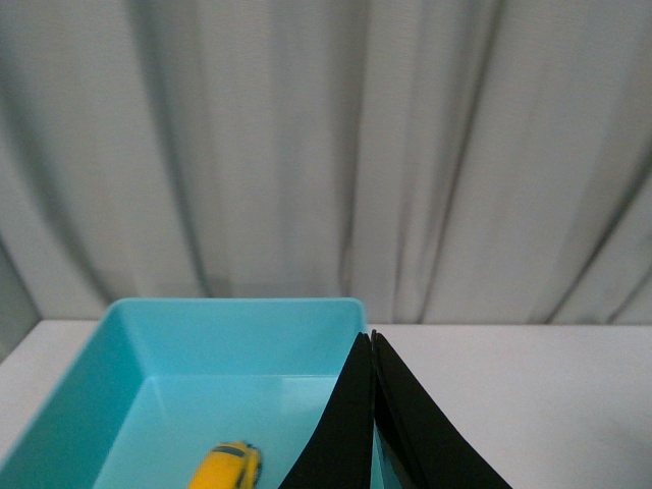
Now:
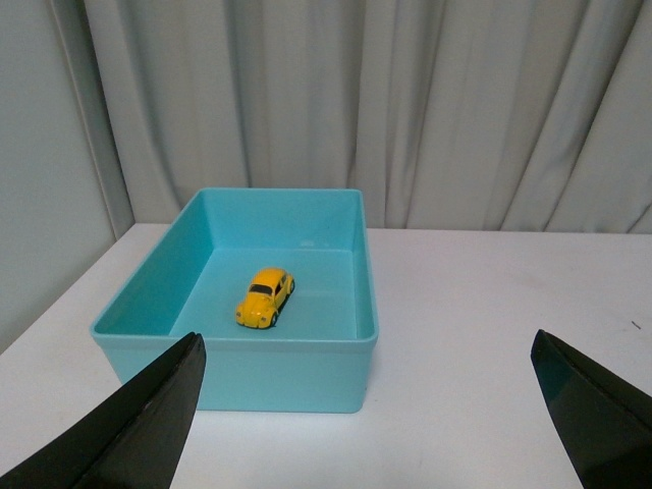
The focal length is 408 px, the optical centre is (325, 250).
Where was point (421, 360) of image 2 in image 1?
hidden
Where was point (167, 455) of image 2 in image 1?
on the gripper
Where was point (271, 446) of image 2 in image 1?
out of view
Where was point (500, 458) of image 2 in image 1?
out of view
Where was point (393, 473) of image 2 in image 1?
out of view
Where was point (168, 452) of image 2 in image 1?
on the gripper
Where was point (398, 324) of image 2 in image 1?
hidden
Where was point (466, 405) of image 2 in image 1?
hidden
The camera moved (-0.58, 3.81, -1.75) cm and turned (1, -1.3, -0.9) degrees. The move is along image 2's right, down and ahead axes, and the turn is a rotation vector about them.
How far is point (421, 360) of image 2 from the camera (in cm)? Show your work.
In image 1: hidden, so can't triangulate
Depth by eye ≈ 43.5 cm
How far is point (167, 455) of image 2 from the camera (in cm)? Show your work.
In image 1: it moves with the camera, so can't triangulate
Depth by eye ≈ 8.2 cm
